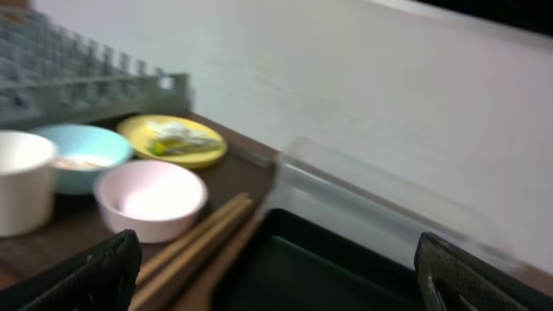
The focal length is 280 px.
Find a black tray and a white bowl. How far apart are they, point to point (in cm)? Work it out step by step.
Black tray: pixel (328, 276), depth ≈ 35.5 cm
White bowl: pixel (152, 200), depth ≈ 37.0 cm
Difference across the image ≈ 24.9 cm
Depth difference = 37.0 − 35.5 = 1.5 cm
Straight-line distance = √(difference across the image² + depth difference²) = √(24.9² + 1.5²) = 24.9 cm
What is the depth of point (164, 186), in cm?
38.3
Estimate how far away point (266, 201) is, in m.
0.45
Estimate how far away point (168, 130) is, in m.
0.52
